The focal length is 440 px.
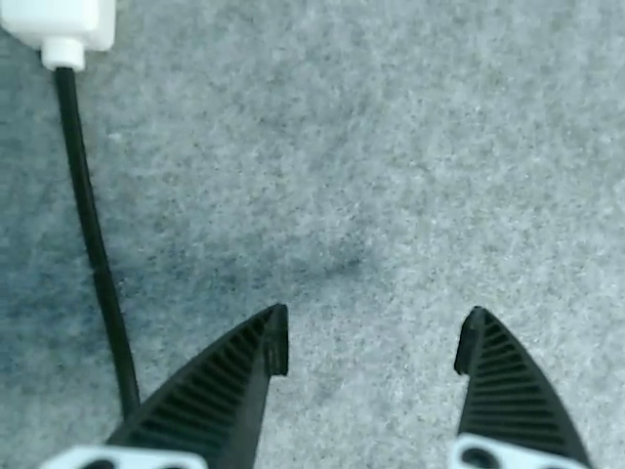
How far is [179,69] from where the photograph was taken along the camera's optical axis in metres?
0.15

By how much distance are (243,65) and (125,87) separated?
0.129ft

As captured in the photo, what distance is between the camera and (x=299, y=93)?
152 mm

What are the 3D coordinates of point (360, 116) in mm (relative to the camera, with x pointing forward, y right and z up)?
(154, 13, 42)

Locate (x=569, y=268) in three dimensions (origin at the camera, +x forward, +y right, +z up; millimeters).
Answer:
(165, 91, -12)

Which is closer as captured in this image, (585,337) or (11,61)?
(11,61)

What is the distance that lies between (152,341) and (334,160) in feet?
0.28

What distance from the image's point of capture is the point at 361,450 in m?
0.15

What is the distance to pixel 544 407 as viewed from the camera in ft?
0.27

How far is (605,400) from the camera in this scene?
167 millimetres

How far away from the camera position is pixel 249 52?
0.494 feet

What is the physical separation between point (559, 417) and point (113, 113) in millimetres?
149

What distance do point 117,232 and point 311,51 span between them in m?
0.09

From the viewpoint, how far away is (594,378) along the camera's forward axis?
0.17m

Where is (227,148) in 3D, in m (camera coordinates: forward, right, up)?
(0.150, -0.033, 0.030)

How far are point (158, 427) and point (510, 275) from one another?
0.13 metres

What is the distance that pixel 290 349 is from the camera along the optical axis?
0.500ft

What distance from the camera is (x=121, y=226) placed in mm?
146

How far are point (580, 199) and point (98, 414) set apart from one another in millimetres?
185
